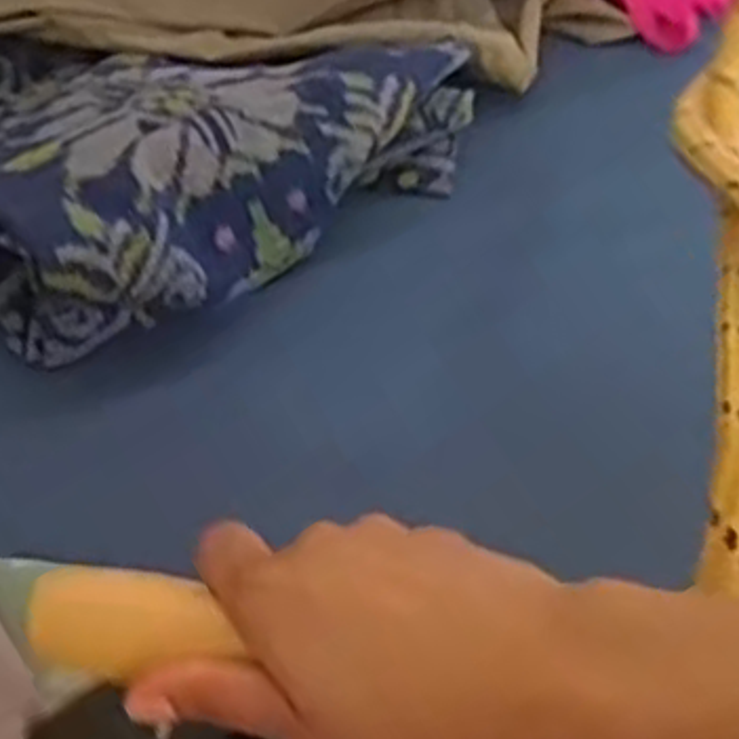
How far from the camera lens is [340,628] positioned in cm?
32.3

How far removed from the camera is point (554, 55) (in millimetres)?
692

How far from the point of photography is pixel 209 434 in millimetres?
646

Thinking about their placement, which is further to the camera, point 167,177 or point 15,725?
point 167,177

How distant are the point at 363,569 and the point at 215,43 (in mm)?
430

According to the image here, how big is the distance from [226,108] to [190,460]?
7.38 inches

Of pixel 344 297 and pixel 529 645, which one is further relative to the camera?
pixel 344 297

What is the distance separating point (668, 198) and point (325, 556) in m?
0.307

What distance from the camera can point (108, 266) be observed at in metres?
0.510

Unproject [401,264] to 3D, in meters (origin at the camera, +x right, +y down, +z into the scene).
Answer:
(0.016, -0.054, 0.628)

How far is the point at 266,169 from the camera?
1.866 feet

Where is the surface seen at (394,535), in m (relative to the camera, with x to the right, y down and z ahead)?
(0.007, 0.047, 0.348)

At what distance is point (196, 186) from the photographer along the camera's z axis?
1.815 ft

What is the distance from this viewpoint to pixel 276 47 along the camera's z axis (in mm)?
676

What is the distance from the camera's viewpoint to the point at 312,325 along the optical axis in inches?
25.18

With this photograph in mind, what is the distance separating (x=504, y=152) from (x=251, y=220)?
0.150 meters

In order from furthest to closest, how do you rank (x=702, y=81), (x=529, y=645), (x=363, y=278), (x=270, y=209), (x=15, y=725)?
(x=363, y=278), (x=270, y=209), (x=702, y=81), (x=15, y=725), (x=529, y=645)

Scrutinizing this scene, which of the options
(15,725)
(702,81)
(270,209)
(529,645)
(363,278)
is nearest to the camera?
(529,645)

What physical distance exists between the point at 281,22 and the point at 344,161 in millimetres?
149

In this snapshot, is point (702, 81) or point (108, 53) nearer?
point (702, 81)

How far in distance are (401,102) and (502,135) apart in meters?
0.067

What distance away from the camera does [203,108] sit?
1.881 feet

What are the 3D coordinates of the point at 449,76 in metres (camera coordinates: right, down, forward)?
(0.041, -0.151, 0.640)
